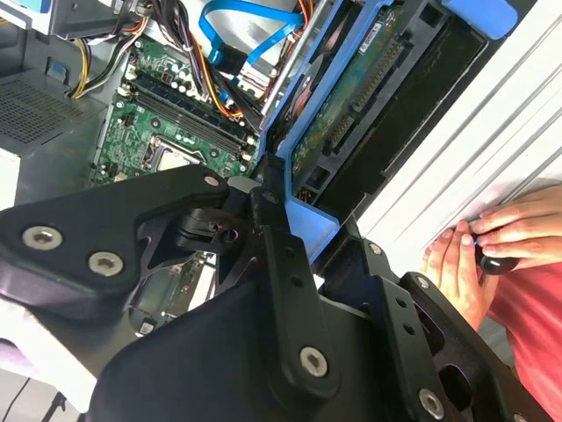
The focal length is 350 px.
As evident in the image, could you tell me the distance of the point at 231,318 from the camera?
76 millimetres

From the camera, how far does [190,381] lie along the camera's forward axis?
2.38 inches

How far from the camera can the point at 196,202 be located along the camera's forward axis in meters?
0.10

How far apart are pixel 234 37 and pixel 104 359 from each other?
37.9cm

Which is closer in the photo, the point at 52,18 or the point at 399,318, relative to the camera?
the point at 399,318

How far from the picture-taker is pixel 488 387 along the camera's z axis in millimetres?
87

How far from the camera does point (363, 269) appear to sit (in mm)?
118

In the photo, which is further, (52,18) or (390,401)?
(52,18)

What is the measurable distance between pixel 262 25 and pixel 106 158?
0.829 ft

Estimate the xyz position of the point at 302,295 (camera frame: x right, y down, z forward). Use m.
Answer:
(0.005, 0.020, 0.080)

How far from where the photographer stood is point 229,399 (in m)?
0.06

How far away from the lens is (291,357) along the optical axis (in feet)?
0.21

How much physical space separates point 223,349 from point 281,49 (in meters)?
0.36

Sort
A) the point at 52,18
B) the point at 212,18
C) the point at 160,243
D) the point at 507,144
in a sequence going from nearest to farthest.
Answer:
the point at 160,243 → the point at 52,18 → the point at 212,18 → the point at 507,144

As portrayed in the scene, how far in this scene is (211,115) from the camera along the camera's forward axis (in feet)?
1.29

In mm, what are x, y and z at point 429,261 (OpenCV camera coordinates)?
(211, 75, 487)

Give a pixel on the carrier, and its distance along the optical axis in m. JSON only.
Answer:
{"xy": [306, 227], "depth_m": 0.131}

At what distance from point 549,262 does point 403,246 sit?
0.618 ft
